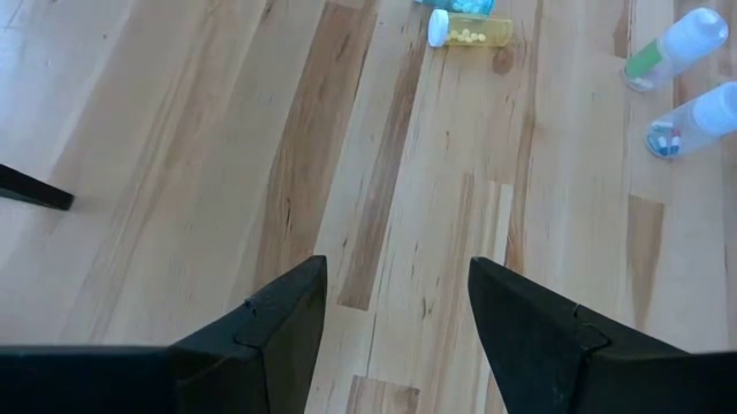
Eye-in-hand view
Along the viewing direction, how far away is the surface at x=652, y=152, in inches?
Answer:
11.8 inches
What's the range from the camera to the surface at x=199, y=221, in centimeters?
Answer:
24.3 centimeters
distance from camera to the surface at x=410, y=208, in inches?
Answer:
10.4 inches
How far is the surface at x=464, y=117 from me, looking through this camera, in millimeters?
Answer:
287 millimeters
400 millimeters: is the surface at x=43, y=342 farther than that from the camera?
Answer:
No
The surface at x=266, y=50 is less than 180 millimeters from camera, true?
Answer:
No
